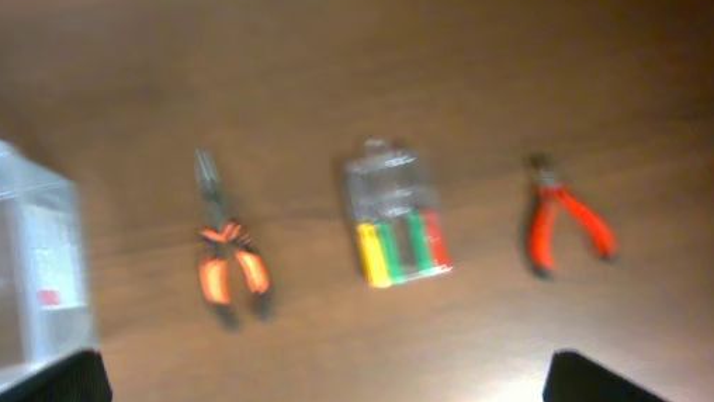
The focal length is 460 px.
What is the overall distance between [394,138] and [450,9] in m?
0.143

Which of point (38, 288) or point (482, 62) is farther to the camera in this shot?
point (482, 62)

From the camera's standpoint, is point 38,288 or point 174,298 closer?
point 38,288

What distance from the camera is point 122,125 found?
42.7 cm

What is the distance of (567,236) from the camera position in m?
0.420

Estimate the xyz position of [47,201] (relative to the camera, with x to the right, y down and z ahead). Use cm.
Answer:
(-25.2, 0.1, 35.2)

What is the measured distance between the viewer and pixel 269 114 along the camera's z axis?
432 millimetres

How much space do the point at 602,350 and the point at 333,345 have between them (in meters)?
0.232

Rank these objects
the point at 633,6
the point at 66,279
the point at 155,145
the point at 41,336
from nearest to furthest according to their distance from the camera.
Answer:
the point at 41,336 → the point at 66,279 → the point at 155,145 → the point at 633,6

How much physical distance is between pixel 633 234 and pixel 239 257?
354 millimetres

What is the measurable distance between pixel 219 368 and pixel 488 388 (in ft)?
0.768

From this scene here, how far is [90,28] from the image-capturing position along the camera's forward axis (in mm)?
442

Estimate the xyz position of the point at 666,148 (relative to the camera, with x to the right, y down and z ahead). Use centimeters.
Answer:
(28.2, -4.8, 43.5)

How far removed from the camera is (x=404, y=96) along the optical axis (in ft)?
1.436

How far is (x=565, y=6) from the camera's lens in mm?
457

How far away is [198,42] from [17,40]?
0.189 meters

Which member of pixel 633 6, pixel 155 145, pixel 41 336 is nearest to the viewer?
pixel 41 336

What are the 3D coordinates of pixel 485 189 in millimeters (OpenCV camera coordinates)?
(116, -11, 425)

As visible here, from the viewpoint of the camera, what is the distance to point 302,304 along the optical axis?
1.327ft

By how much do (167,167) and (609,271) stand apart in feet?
1.353

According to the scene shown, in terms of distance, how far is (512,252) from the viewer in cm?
41.7

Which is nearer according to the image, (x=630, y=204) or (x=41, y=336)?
(x=41, y=336)

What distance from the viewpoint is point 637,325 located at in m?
0.409
